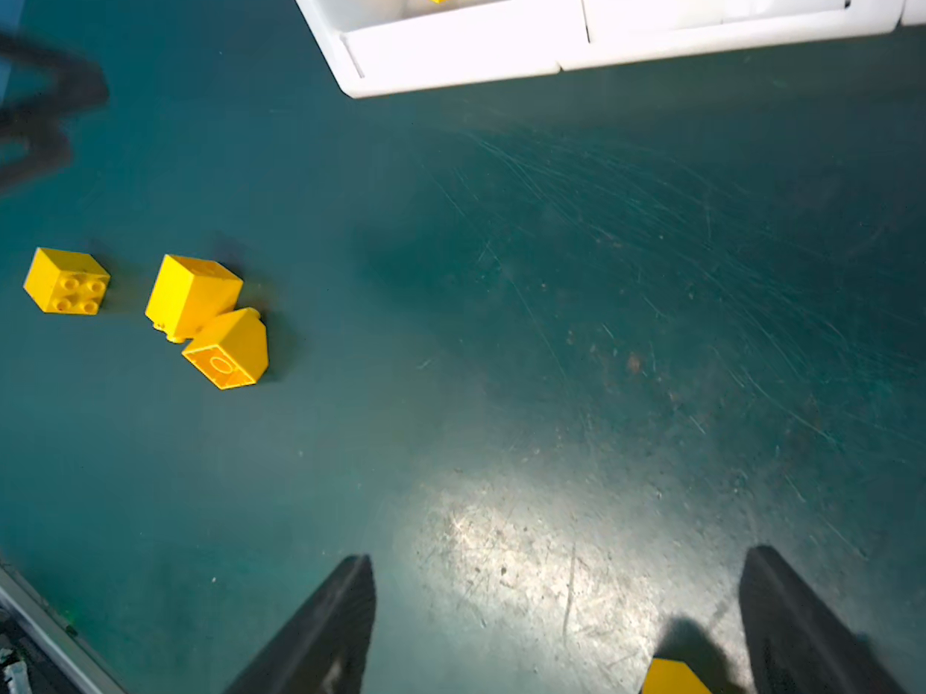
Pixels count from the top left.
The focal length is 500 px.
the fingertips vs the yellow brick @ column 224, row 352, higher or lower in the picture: lower
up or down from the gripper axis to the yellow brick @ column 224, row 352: down
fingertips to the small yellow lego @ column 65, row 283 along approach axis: 0.263 metres
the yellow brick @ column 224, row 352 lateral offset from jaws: 0.185 metres to the left
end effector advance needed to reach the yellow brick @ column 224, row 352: 0.186 metres
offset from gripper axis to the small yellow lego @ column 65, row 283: 0.340 metres to the left, 0.055 metres down
